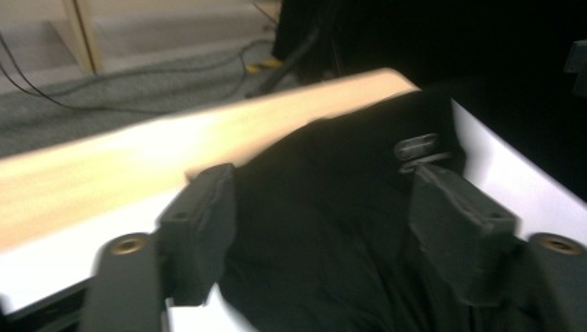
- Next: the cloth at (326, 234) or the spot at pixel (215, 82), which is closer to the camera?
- The cloth at (326, 234)
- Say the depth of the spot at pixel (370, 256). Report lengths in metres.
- 0.265 m
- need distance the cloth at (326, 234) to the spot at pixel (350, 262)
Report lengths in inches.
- 1.2 in
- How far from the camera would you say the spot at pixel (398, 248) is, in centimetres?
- 27.6 cm
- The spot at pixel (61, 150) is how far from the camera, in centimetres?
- 27.9 cm
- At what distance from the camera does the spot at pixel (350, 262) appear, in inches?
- 10.1 in
